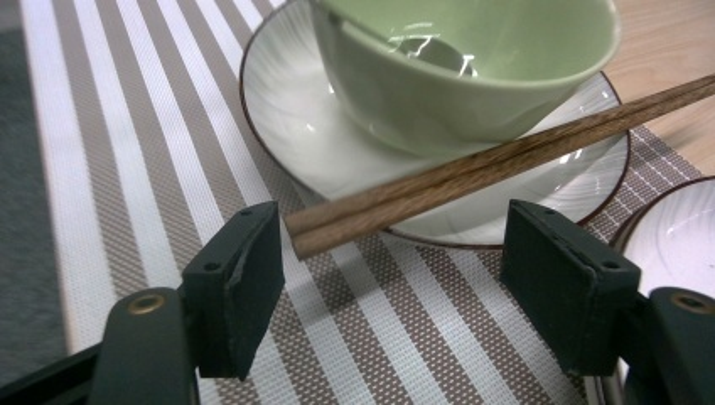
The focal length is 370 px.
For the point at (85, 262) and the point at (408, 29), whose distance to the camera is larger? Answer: The point at (408, 29).
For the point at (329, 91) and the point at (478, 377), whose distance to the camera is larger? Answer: The point at (329, 91).
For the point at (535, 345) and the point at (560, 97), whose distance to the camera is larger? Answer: The point at (535, 345).
